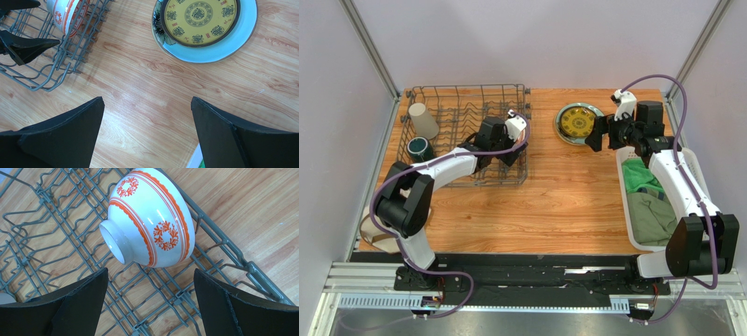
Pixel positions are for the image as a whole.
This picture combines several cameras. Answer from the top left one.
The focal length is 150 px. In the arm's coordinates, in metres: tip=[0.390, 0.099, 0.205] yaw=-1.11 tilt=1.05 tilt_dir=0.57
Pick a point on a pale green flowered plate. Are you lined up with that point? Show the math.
Pale green flowered plate: at (228, 45)
Spot straight below the gripper: (164, 104)
Error right in the picture ≈ 0.127 m
Error up in the picture ≈ 0.109 m
Picture right, in the arm's axes = (cos(yaw), sin(yaw)) = (cos(-1.11), sin(-1.11)) = (0.445, -0.896)
Picture up, in the arm's axes = (-sin(yaw), cos(yaw)) = (0.896, 0.445)
Move = error right × picture right + error up × picture up = 0.127 × (0.445, -0.896) + 0.109 × (0.896, 0.445) = (0.154, -0.065) m
Goal = tip + move = (0.390, 0.099) + (0.154, -0.065) = (0.544, 0.034) m
Distance to move = √(0.154² + (-0.065)²) = 0.167 m
Lined up (within 0.02 m)? 0.167 ≥ 0.02, so no
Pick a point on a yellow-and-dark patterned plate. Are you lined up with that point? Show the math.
Yellow-and-dark patterned plate: at (200, 19)
Spot straight below the gripper: (164, 104)
Error right in the picture ≈ 0.081 m
Error up in the picture ≈ 0.172 m
Picture right, in the arm's axes = (cos(yaw), sin(yaw)) = (cos(-1.11), sin(-1.11)) = (0.445, -0.896)
Picture up, in the arm's axes = (-sin(yaw), cos(yaw)) = (0.896, 0.445)
Move = error right × picture right + error up × picture up = 0.081 × (0.445, -0.896) + 0.172 × (0.896, 0.445) = (0.190, 0.004) m
Goal = tip + move = (0.390, 0.099) + (0.190, 0.004) = (0.580, 0.103) m
Distance to move = √(0.190² + 0.004²) = 0.190 m
Lined up (within 0.02 m)? 0.190 ≥ 0.02, so no
